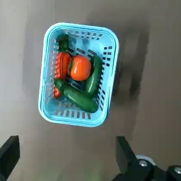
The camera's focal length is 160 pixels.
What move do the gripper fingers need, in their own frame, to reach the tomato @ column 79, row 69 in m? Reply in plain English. 0.014 m to the right, 0.049 m up and 0.365 m forward in the gripper frame.
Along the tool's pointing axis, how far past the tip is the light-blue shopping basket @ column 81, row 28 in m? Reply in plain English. Estimated 0.293 m.
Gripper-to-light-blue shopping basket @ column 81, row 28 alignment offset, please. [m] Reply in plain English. 0.018 m to the right and 0.158 m up should do it.
